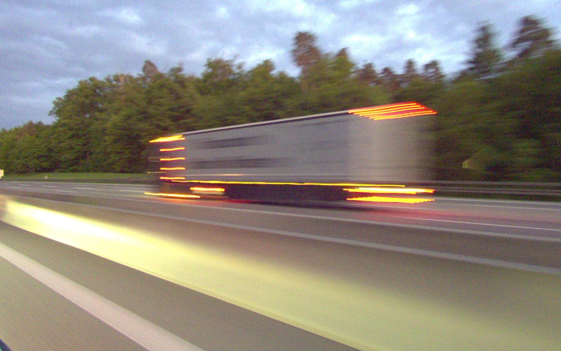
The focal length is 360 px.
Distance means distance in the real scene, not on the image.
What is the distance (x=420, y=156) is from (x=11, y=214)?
44.4 ft

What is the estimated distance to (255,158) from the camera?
17.7 m

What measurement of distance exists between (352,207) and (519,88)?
30416 mm

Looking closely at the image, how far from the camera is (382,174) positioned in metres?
13.3

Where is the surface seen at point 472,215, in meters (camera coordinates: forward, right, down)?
(13.24, 7.08, 1.45)

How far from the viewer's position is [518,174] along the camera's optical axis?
34874mm

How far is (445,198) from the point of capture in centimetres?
1354

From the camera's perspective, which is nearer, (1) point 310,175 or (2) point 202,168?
(1) point 310,175

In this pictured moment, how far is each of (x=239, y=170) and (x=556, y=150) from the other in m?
29.3

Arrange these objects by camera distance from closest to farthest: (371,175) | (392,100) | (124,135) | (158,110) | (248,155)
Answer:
(371,175) → (248,155) → (392,100) → (158,110) → (124,135)

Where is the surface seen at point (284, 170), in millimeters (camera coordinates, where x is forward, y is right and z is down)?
(16312, 184, -204)

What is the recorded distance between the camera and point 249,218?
1243 cm

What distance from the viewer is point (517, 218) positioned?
12.3 meters

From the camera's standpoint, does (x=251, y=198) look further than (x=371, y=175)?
Yes

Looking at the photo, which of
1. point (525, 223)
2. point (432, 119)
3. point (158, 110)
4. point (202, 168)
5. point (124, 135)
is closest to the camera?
point (525, 223)

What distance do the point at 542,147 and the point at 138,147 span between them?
66.4m

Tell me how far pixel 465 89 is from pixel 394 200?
91.9ft

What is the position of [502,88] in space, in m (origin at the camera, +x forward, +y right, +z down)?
(35.75, 22.30, -8.53)

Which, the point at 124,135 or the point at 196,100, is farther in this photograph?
the point at 124,135

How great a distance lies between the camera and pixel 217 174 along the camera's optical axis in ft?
63.8

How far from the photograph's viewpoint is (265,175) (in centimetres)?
1710

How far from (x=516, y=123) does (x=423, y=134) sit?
1081 inches

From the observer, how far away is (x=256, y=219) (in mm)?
12110
